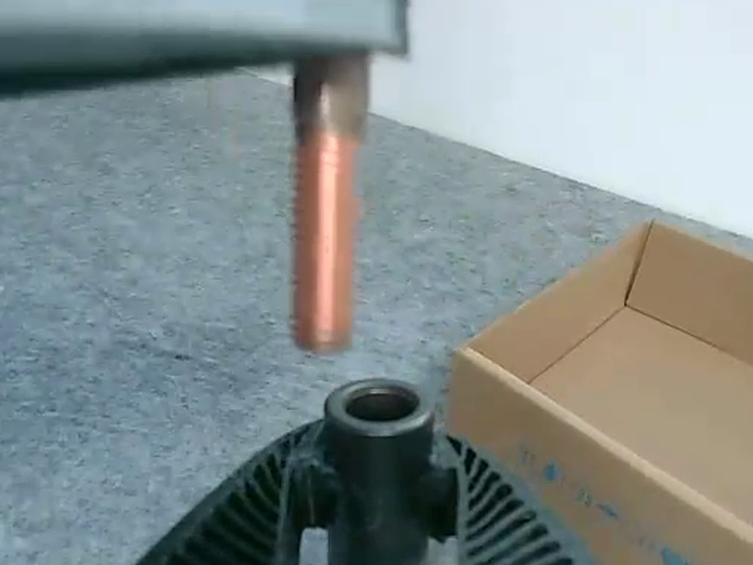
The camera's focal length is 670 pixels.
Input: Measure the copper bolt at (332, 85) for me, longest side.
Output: In real life, the copper bolt at (332, 85) is about 0.044 m long.
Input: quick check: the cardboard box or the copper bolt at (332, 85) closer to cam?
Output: From the camera's viewpoint, the closer of the cardboard box and the copper bolt at (332, 85) is the copper bolt.
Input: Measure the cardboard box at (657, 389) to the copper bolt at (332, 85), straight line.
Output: The copper bolt at (332, 85) lies at a distance from the cardboard box at (657, 389) of about 0.240 m.
